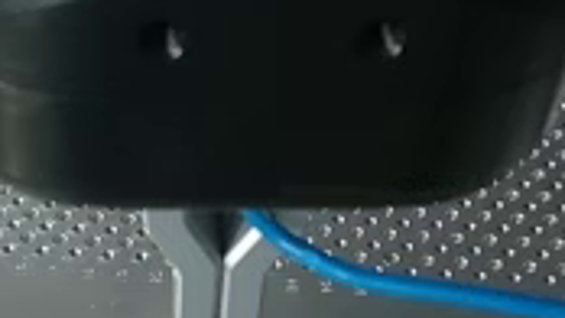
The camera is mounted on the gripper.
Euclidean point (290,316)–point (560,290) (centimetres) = 16.1
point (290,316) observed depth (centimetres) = 55.9
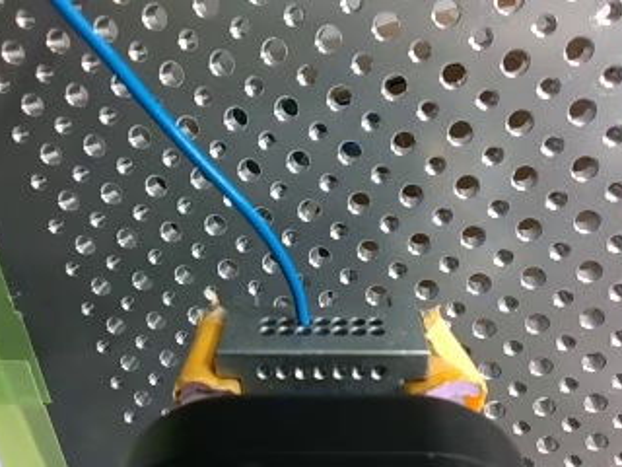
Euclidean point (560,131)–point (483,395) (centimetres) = 12.4
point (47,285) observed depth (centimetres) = 26.4
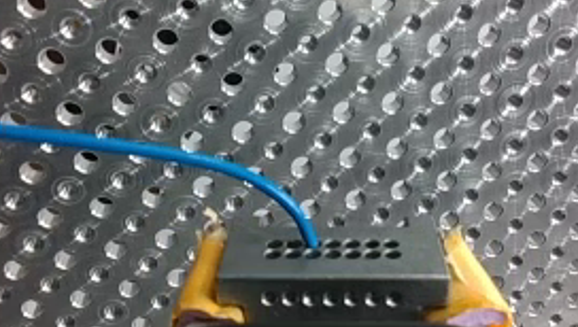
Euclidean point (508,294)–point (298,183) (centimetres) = 12.1
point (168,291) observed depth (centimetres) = 27.7
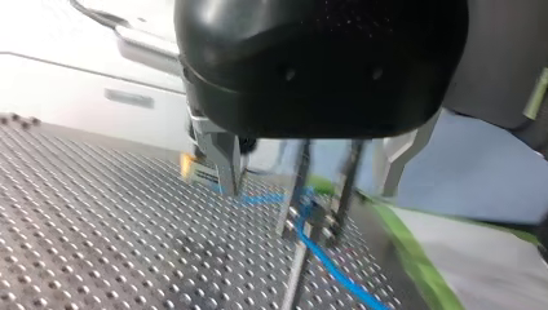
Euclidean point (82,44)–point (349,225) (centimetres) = 89.4
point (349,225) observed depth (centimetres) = 52.2
